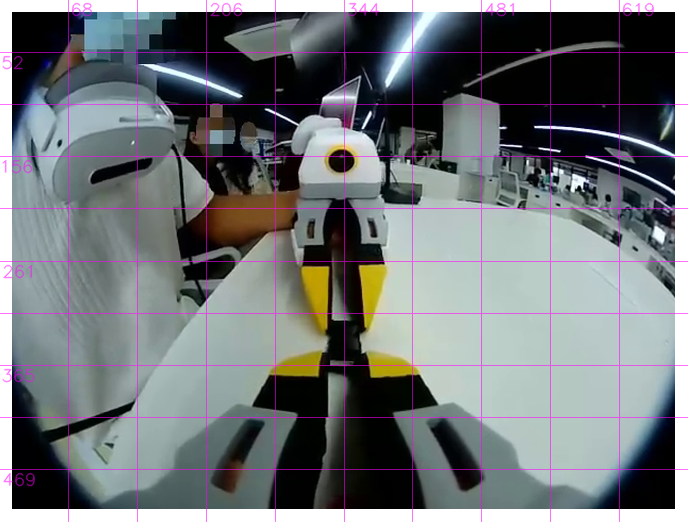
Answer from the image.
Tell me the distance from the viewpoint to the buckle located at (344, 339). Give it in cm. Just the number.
14.0
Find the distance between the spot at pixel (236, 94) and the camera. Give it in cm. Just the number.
354.6
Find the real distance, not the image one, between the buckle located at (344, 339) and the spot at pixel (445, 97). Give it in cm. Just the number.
575.5
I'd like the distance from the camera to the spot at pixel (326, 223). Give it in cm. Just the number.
19.8
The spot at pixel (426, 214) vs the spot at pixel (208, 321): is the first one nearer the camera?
No
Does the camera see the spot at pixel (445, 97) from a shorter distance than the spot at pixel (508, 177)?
No
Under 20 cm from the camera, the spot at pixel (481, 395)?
Yes
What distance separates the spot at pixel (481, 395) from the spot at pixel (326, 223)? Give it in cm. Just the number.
17.8
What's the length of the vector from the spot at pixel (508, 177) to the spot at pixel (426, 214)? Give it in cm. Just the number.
295.6
